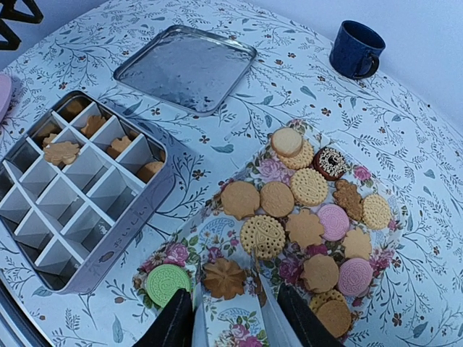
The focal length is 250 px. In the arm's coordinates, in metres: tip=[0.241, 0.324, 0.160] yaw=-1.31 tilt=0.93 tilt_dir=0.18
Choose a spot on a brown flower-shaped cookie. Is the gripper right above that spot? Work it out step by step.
Brown flower-shaped cookie: at (224, 279)
Spot straight below the gripper: (220, 294)
Gap right in the picture ≈ 0.004 m
Gap up in the picture ≈ 0.016 m
Picture right, in the arm's axes = (cos(yaw), sin(yaw)) = (cos(-1.31), sin(-1.31)) = (0.258, -0.966)
Picture up, in the arm's axes = (-sin(yaw), cos(yaw)) = (0.966, 0.258)
Move = gap right · picture right + gap up · picture up = 0.004 · (0.258, -0.966) + 0.016 · (0.966, 0.258) = (0.016, 0.000) m
Goal = tip + move = (0.241, 0.324) + (0.016, 0.000) = (0.257, 0.324) m
Distance to move = √(0.016² + 0.000²) = 0.016 m
Lined up (within 0.02 m)? 0.016 < 0.02, so yes
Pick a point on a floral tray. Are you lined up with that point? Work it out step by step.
Floral tray: at (232, 319)
Spot straight below the gripper: (220, 294)
Gap right in the picture ≈ 0.012 m
Gap up in the picture ≈ -0.026 m
Picture right, in the arm's axes = (cos(yaw), sin(yaw)) = (cos(-1.31), sin(-1.31)) = (0.258, -0.966)
Picture up, in the arm's axes = (-sin(yaw), cos(yaw)) = (0.966, 0.258)
Move = gap right · picture right + gap up · picture up = 0.012 · (0.258, -0.966) + (-0.026) · (0.966, 0.258) = (-0.022, -0.018) m
Goal = tip + move = (0.241, 0.324) + (-0.022, -0.018) = (0.219, 0.306) m
Distance to move = √((-0.022)² + (-0.018)²) = 0.028 m
Lined up (within 0.02 m)? 0.028 ≥ 0.02, so no
